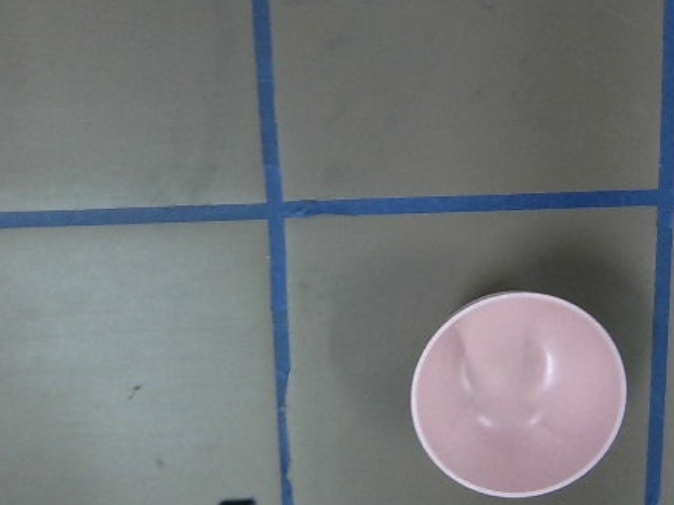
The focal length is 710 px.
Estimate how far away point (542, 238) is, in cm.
43.3
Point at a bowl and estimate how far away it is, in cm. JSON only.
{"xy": [518, 390], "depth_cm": 44.6}
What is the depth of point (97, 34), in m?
0.410
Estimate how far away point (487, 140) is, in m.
0.422
